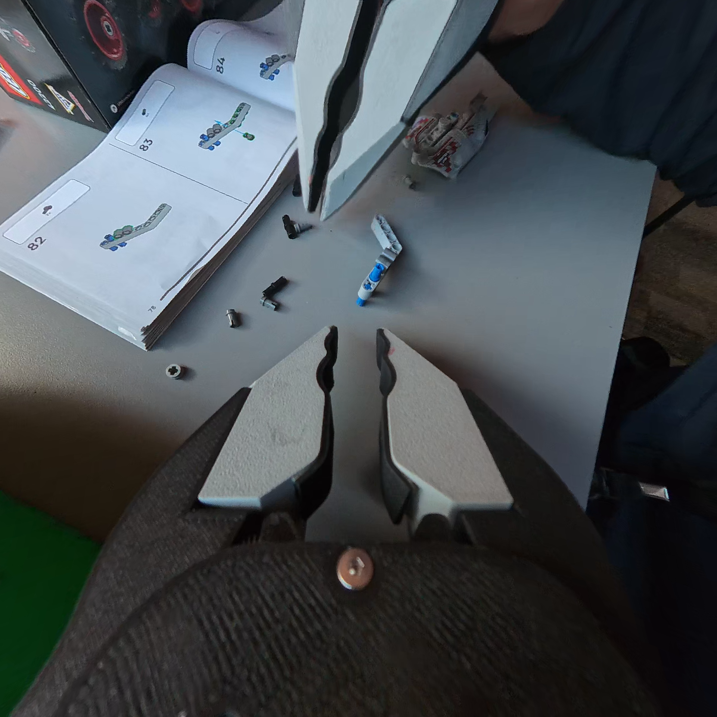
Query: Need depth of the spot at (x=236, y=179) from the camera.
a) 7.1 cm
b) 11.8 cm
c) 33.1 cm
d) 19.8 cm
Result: d
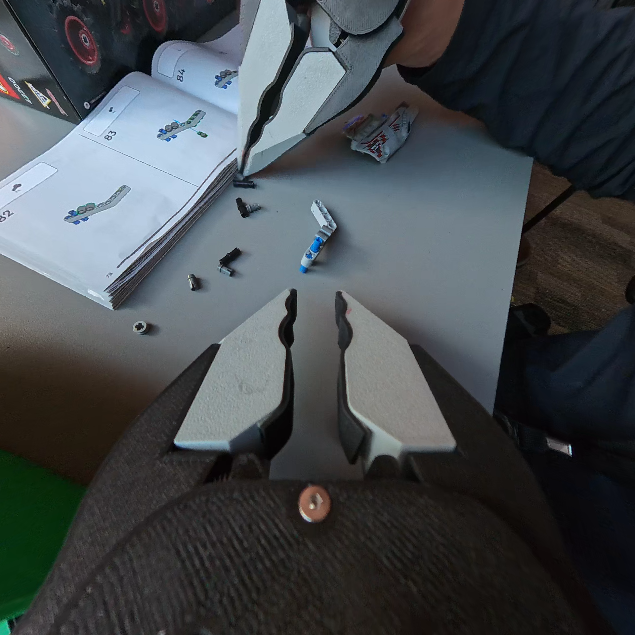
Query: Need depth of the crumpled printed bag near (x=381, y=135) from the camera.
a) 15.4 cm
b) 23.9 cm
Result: b
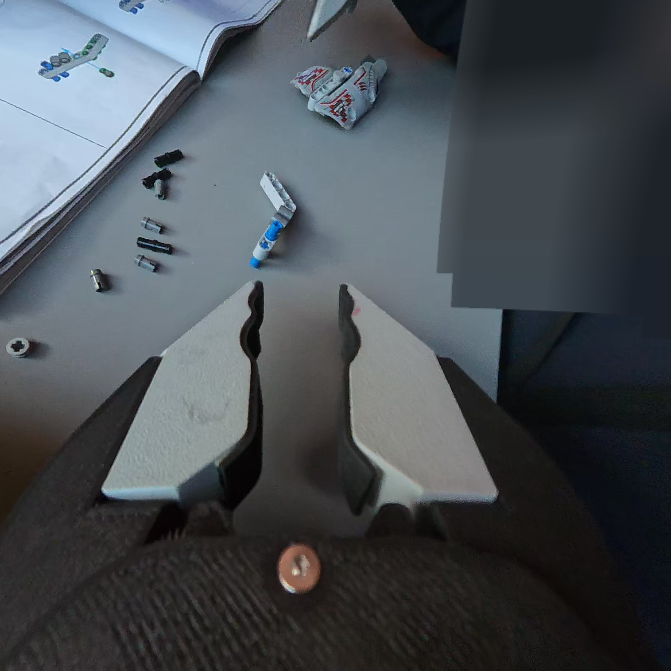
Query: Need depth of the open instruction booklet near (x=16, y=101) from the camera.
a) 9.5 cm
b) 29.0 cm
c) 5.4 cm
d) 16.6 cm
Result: d
